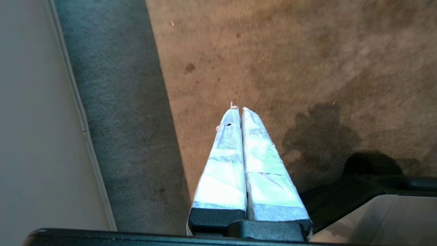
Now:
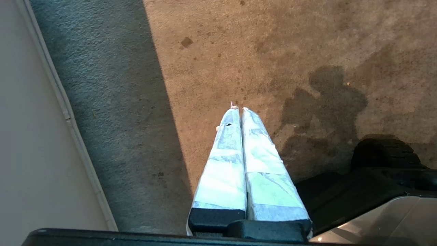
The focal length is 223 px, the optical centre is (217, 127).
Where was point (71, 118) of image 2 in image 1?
[86, 131]
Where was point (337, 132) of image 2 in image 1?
[328, 148]
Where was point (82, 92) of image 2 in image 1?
[94, 111]
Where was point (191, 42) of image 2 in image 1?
[194, 68]
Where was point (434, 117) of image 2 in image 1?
[413, 133]
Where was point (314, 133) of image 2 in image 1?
[306, 149]
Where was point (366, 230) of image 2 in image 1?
[355, 228]
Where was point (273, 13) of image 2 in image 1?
[264, 43]
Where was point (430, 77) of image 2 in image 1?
[405, 98]
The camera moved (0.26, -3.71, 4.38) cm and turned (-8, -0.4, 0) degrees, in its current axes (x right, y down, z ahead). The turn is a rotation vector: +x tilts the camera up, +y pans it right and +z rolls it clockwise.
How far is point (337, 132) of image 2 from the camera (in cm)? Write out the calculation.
Same point in image 1: (328, 148)
Lens distortion: small
Corrected for the turn = (328, 148) rotated by (8, 0.4, 0) degrees = (330, 117)
Parallax in y = 117 - 132 = -15 px
Pixels from centre = 117 - 127 = -10 px
Depth = (focal length * move down - pixels from centre * move ahead) / parallax = (223 * (-3.71) - (-10) * 4.38) / (-15) = (-827.33 - (-43.8)) / (-15) = -783.53 / (-15) = 52.2 cm
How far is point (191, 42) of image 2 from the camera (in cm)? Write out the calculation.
Same point in image 1: (194, 68)
Lens distortion: small
Corrected for the turn = (194, 68) rotated by (8, 0.4, 0) degrees = (194, 33)
Parallax in y = 33 - 42 = -9 px, too small to triangulate
Depth: about 47.8 cm
